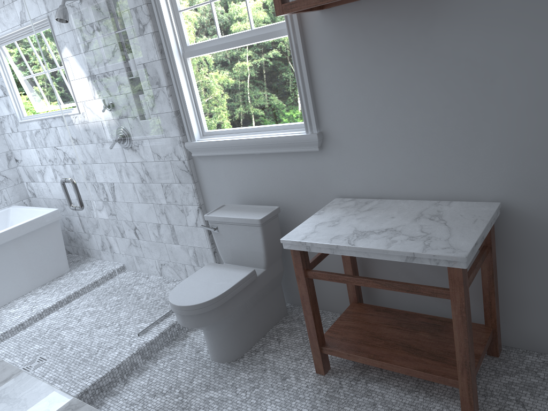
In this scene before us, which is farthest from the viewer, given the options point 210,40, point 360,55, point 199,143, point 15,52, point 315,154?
point 15,52

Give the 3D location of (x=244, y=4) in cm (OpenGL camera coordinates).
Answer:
(-87, 600, -1417)

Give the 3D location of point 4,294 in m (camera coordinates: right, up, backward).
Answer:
(-2.72, -0.89, -4.79)

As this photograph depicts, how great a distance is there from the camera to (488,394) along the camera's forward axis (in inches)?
81.2

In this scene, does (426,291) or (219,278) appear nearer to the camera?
(426,291)

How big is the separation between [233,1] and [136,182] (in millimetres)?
10497

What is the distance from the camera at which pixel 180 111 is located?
9.89ft

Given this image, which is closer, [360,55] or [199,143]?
[360,55]

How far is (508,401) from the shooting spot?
201 cm

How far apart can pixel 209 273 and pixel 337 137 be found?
1.05 m

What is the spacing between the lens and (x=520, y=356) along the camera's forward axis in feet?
7.35

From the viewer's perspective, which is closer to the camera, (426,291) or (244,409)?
(426,291)

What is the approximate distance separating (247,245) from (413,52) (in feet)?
4.48

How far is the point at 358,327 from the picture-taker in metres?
2.44

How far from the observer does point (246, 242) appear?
2.75 m

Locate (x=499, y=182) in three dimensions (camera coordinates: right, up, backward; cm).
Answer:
(98, 10, -206)

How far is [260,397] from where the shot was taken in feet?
7.67

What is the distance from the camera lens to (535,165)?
1947mm

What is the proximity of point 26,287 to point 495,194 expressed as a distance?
467cm

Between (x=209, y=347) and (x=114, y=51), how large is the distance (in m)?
4.50

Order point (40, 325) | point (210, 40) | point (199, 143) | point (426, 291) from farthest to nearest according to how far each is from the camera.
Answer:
point (40, 325) → point (199, 143) → point (210, 40) → point (426, 291)

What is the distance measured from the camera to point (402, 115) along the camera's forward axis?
220 cm

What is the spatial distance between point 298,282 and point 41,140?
4.75 metres
